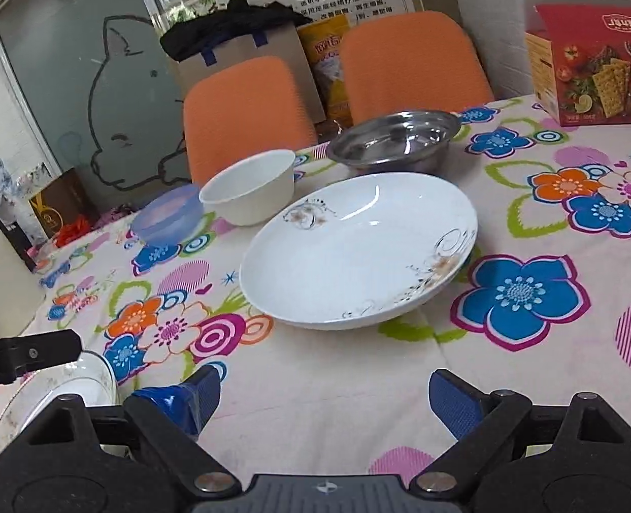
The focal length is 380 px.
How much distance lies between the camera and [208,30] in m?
1.05

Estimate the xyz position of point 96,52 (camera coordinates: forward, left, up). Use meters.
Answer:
(1.251, 0.936, 0.883)

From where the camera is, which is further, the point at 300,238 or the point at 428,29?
the point at 428,29

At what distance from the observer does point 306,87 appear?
3.774 ft

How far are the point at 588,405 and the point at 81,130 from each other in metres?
1.91

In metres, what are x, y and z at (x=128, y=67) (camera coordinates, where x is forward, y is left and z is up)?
(1.305, 0.783, 0.798)

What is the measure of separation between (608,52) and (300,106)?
715 mm

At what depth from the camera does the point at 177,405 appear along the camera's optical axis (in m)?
0.10

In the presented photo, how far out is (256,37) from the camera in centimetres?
107.6

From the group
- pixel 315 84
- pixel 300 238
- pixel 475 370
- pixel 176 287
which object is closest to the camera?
pixel 475 370

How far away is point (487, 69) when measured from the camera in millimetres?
1108

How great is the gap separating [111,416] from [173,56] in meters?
1.33

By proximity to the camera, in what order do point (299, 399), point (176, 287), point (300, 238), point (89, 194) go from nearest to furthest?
point (299, 399)
point (300, 238)
point (176, 287)
point (89, 194)

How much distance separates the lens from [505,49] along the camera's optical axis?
2.932ft

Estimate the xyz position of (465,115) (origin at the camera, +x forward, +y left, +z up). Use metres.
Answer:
(0.484, -0.210, 0.204)

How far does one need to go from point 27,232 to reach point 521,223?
2377mm

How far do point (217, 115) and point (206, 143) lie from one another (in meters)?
0.08

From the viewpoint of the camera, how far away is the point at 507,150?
366 mm

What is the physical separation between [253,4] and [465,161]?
119.3cm

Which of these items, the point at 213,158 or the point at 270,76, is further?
the point at 213,158

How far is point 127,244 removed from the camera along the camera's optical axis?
1.681 feet

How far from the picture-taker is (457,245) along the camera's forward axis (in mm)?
249

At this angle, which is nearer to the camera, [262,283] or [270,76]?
[262,283]
